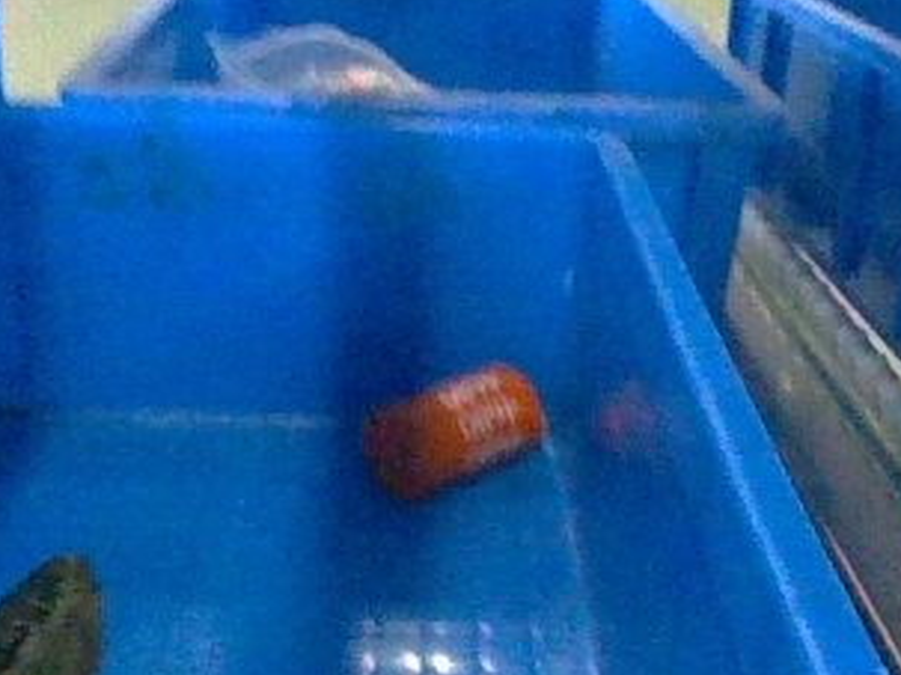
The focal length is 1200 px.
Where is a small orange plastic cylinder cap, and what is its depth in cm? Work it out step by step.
Pixel: (480, 420)
Edge pixels: (373, 466), (536, 394)
Apparent size = sqrt((536 - 373)^2 + (466 - 394)^2) = 178 px
Actual size ≈ 8.5 cm
Depth = focal length * actual size / apparent size = 1200 * 8.5 / 178 = 57.3 cm
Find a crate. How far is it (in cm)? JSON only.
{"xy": [643, 72], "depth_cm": 83.0}
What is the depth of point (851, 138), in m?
0.767
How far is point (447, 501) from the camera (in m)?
0.547
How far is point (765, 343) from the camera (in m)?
0.724
